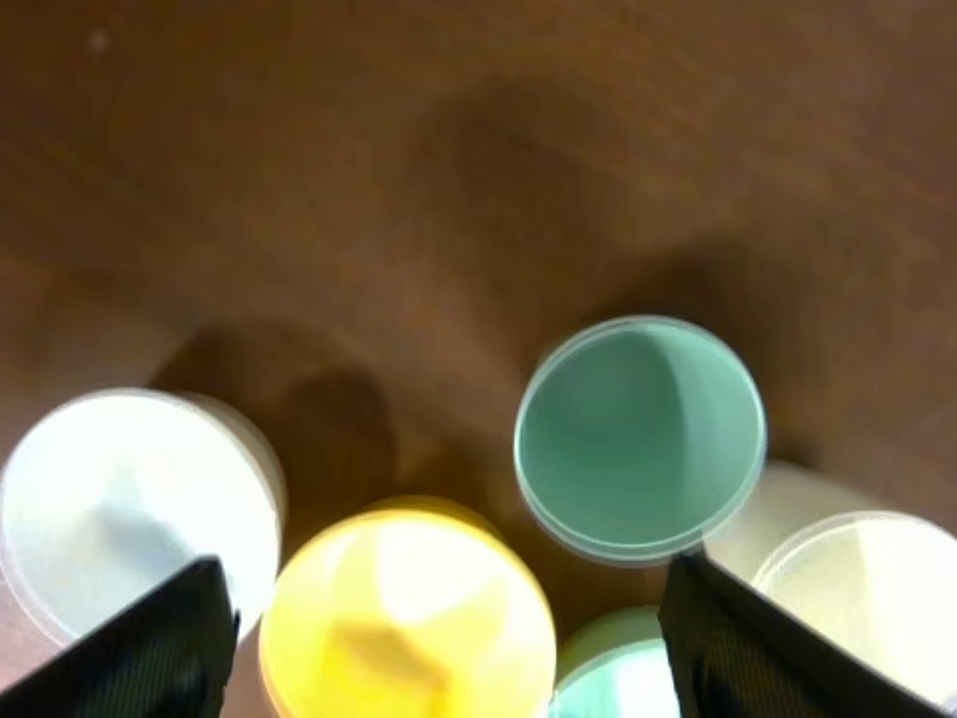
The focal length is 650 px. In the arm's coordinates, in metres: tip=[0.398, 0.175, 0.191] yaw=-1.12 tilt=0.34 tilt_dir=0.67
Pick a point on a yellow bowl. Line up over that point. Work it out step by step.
Yellow bowl: pixel (405, 621)
Where the gripper would land: (485, 380)
Offset right in the image ≈ -0.036 m
Offset up in the image ≈ -0.118 m
Image right, in the arm's axes = (cos(yaw), sin(yaw)) = (cos(-1.12), sin(-1.12)) = (0.436, -0.900)
Image up, in the arm's axes = (-sin(yaw), cos(yaw)) = (0.900, 0.436)
Move = offset right × image right + offset up × image up = -0.036 × (0.436, -0.900) + (-0.118) × (0.900, 0.436) = (-0.122, -0.019) m
Target = tip + move = (0.398, 0.175) + (-0.122, -0.019) = (0.276, 0.156) m
Length of the move = √((-0.122)² + (-0.019)²) = 0.123 m
Lined up before the move (within 0.02 m)? 0.123 ≥ 0.02, so no
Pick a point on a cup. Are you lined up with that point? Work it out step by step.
Cup: pixel (640, 427)
Where the gripper would land: (485, 380)
Offset right in the image ≈ 0.069 m
Offset up in the image ≈ -0.017 m
Image right, in the arm's axes = (cos(yaw), sin(yaw)) = (cos(-1.12), sin(-1.12)) = (0.436, -0.900)
Image up, in the arm's axes = (-sin(yaw), cos(yaw)) = (0.900, 0.436)
Move = offset right × image right + offset up × image up = 0.069 × (0.436, -0.900) + (-0.017) × (0.900, 0.436) = (0.015, -0.070) m
Target = tip + move = (0.398, 0.175) + (0.015, -0.070) = (0.413, 0.105) m
Length of the move = √(0.015² + (-0.070)²) = 0.072 m
Lined up (within 0.02 m)? 0.072 ≥ 0.02, so no
